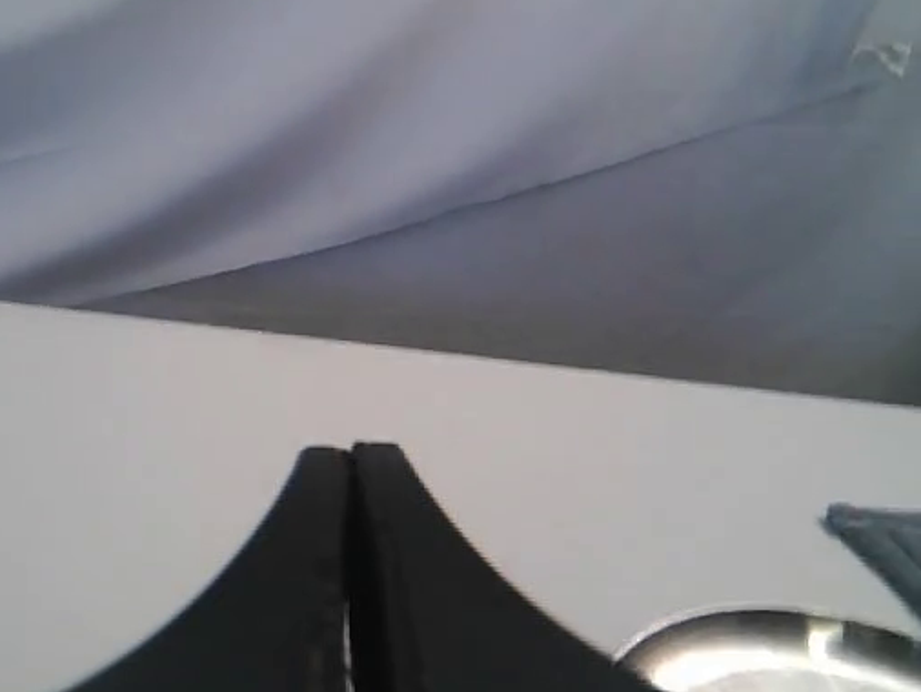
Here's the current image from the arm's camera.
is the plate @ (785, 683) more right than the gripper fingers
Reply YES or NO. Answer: YES
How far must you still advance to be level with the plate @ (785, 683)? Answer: 9 in
